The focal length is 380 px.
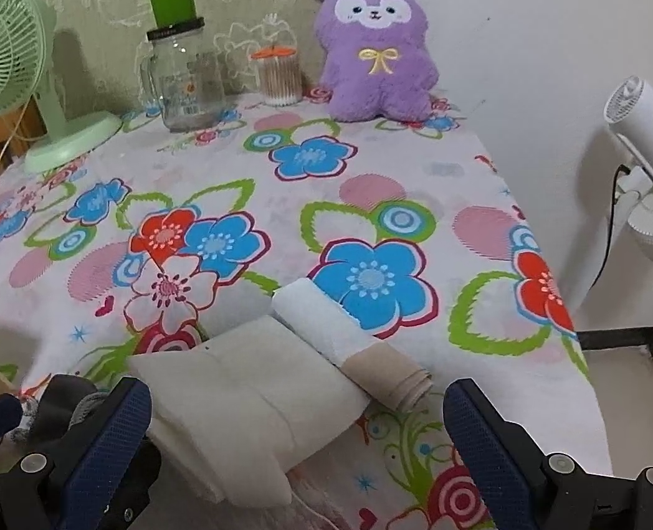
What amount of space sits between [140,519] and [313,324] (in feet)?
0.422

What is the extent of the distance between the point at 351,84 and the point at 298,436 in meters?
0.371

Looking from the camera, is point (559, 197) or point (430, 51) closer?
point (430, 51)

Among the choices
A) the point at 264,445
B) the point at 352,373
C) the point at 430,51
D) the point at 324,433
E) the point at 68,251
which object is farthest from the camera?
the point at 430,51

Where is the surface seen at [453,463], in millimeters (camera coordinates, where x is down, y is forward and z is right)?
(87, 147, 58)

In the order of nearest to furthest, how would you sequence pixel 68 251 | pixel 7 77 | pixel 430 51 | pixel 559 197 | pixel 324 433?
pixel 324 433, pixel 68 251, pixel 7 77, pixel 430 51, pixel 559 197

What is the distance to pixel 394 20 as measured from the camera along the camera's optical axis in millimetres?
376

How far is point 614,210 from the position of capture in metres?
0.452

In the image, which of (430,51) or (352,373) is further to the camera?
(430,51)

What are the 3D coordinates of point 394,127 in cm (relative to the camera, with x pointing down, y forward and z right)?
(-15.1, 40.3, 7.7)

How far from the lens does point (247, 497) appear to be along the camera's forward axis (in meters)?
0.110

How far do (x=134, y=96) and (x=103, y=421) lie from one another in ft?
2.044

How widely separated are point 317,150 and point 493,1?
372 millimetres

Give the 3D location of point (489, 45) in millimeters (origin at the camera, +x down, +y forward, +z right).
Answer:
(-324, 466, 247)

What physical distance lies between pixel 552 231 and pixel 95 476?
803 mm

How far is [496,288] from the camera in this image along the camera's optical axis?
0.223 meters

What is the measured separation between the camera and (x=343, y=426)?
15.3 centimetres

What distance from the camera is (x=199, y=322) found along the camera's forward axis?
21.5 cm

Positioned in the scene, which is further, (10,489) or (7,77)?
(7,77)

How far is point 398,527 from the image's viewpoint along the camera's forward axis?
0.423 ft

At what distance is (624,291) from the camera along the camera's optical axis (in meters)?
0.801

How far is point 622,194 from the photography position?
43.8 cm

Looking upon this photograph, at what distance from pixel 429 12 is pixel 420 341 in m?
0.477
